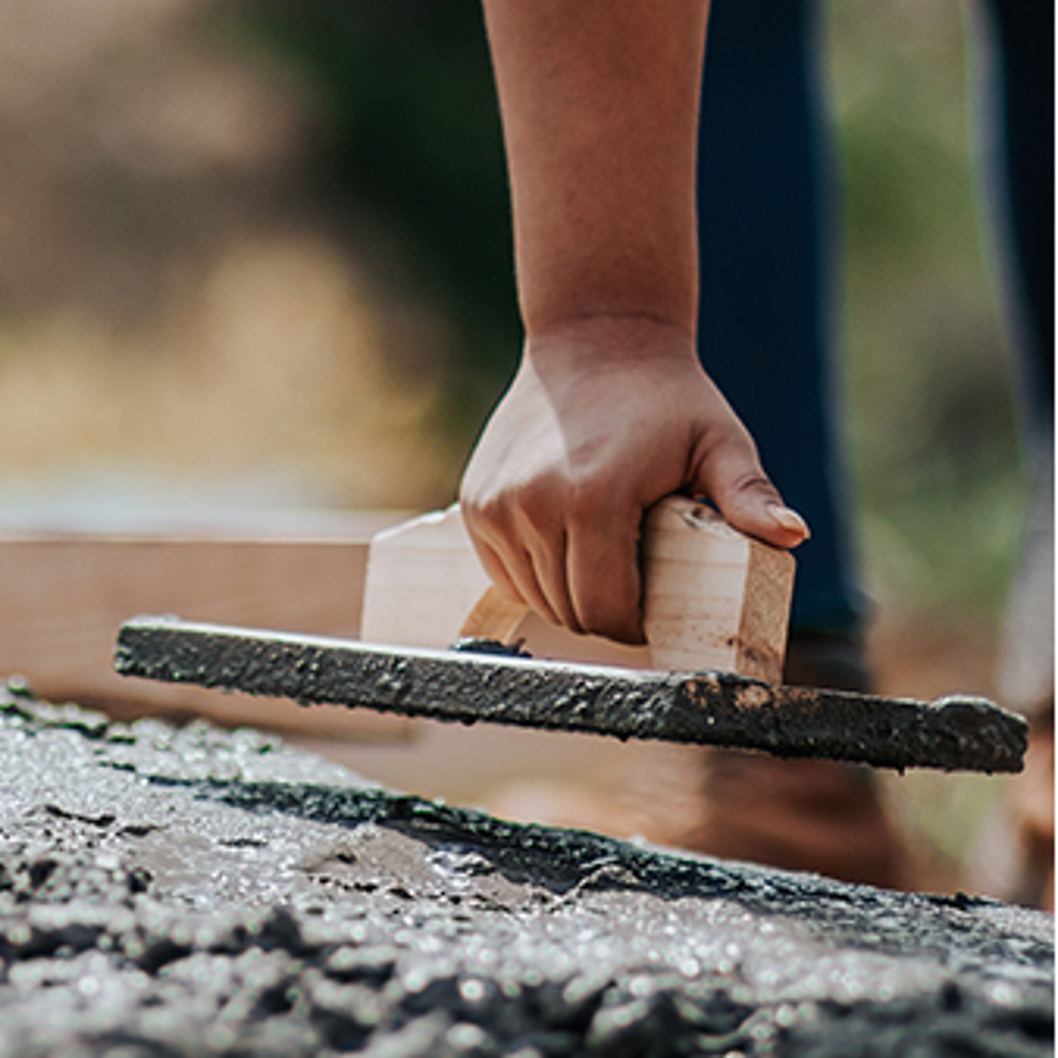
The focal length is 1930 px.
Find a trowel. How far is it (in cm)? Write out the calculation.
Position in the image: (586, 677)
Opposite edges: (123, 627), (1025, 727)
Apparent size = √((1025 - 123)² + (727 - 627)²) = 908 px
True size ≈ 31.0 cm
Distance = focal length × true size / apparent size = 1930 × 31.0 / 908 = 65.9 cm
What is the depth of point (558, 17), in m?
0.71
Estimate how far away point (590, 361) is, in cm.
70.1
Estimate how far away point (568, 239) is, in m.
0.72
